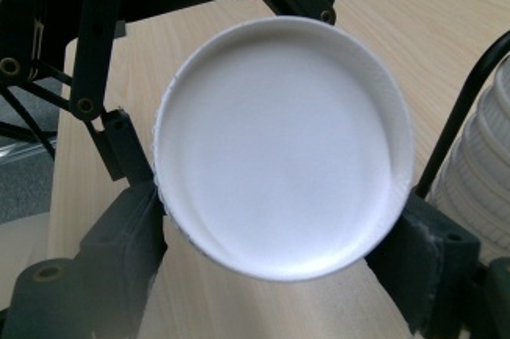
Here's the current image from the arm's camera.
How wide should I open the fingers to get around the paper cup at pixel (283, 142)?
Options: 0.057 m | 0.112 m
0.057 m
